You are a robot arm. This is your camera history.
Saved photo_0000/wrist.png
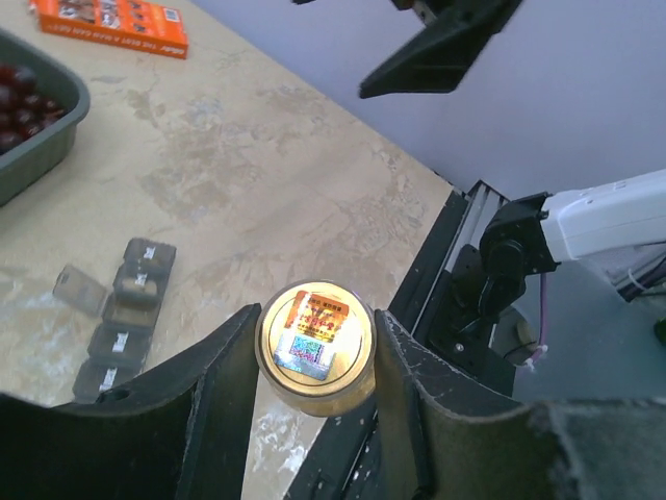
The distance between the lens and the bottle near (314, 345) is 12.7cm.
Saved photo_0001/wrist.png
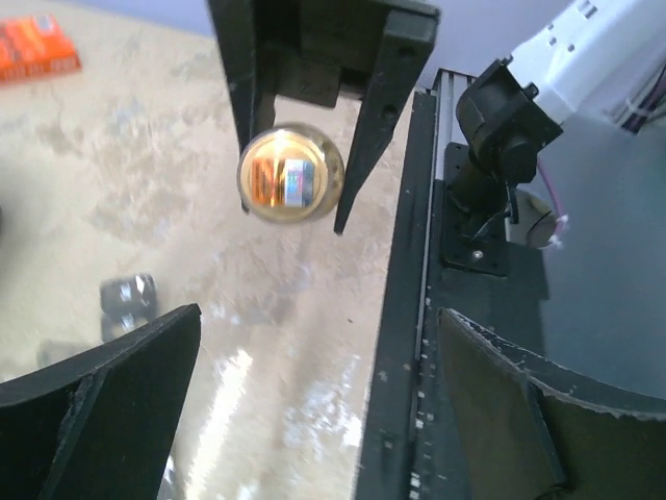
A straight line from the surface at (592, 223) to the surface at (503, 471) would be 47.3cm long.
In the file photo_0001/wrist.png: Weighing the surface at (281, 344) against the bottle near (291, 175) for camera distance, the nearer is the bottle near (291, 175).
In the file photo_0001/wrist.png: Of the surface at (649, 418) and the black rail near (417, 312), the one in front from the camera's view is the surface at (649, 418).
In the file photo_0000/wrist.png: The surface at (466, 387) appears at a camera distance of 8.0cm.
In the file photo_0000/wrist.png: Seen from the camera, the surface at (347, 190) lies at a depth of 56.0cm.
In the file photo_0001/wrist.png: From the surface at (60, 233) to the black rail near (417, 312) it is 34.1cm.
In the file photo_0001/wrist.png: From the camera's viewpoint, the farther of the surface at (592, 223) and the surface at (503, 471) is the surface at (592, 223).
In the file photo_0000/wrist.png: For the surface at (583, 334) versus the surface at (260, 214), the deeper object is the surface at (583, 334).
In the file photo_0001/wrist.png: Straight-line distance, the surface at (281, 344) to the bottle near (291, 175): 20.9cm.
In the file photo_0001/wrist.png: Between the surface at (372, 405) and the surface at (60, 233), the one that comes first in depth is the surface at (372, 405).
